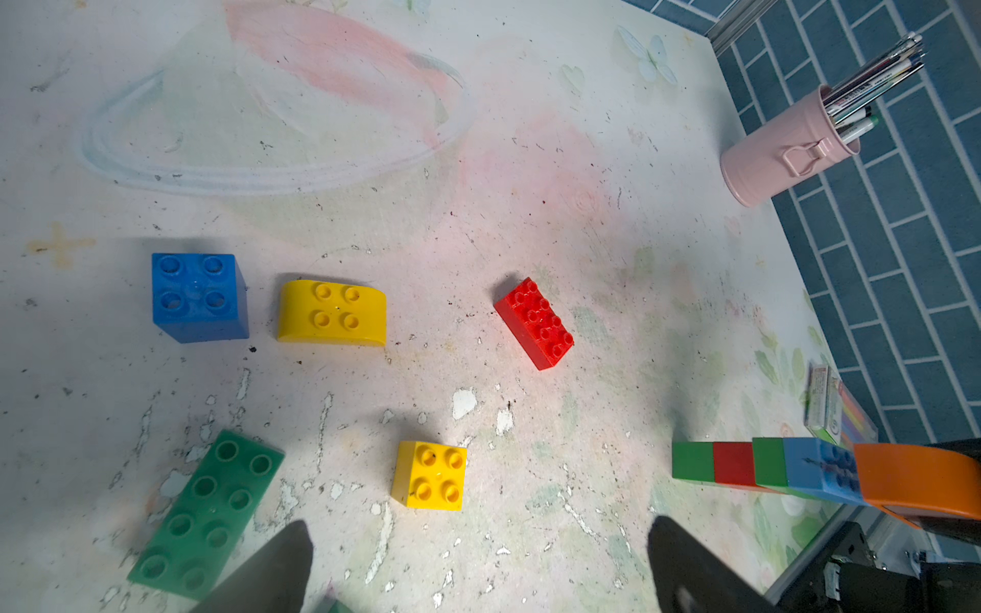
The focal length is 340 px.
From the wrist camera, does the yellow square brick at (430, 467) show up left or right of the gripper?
left

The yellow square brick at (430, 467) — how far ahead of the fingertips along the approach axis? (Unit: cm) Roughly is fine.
7 cm

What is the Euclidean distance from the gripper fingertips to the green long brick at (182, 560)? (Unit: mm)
149 mm

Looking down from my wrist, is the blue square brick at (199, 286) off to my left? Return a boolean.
true

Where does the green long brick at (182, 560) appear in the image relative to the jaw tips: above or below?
below

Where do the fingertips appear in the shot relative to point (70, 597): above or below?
above

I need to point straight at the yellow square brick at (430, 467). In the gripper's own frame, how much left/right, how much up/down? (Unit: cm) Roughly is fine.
left: 3 cm, then down: 6 cm

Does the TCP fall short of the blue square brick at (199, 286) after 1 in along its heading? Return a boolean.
true

